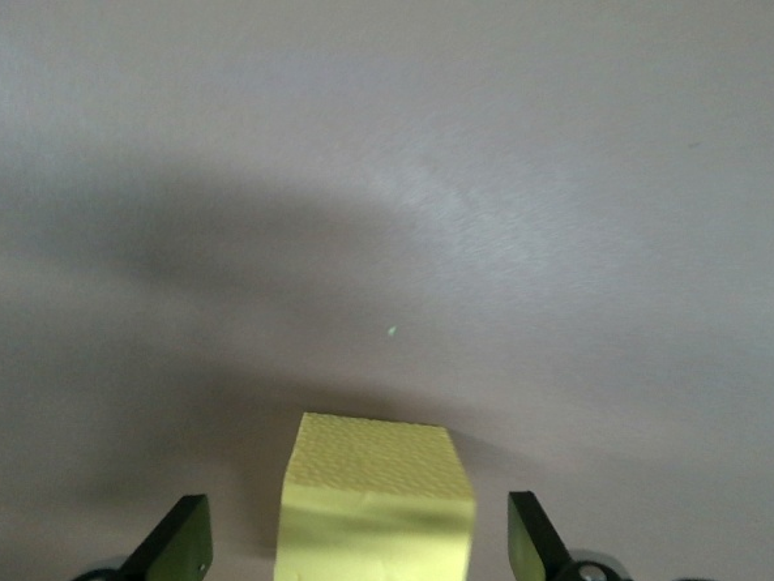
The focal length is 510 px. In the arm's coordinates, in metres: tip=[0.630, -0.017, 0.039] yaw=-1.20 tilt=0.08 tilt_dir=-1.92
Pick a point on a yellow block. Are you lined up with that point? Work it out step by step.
Yellow block: pixel (375, 522)
Going straight down, the gripper lands at: (360, 499)
Gap right in the picture ≈ 0.005 m
Gap up in the picture ≈ 0.002 m
Picture right, in the arm's axes = (cos(yaw), sin(yaw)) = (cos(-1.20), sin(-1.20)) = (0.362, -0.932)
Picture up, in the arm's axes = (-sin(yaw), cos(yaw)) = (0.932, 0.362)
Move = gap right * picture right + gap up * picture up = 0.005 * (0.362, -0.932) + 0.002 * (0.932, 0.362) = (0.004, -0.004) m
Target = tip + move = (0.630, -0.017) + (0.004, -0.004) = (0.634, -0.021) m
Length of the move = sqrt(0.004^2 + (-0.004)^2) = 0.006 m
Lined up (within 0.02 m)? 0.006 < 0.02, so yes
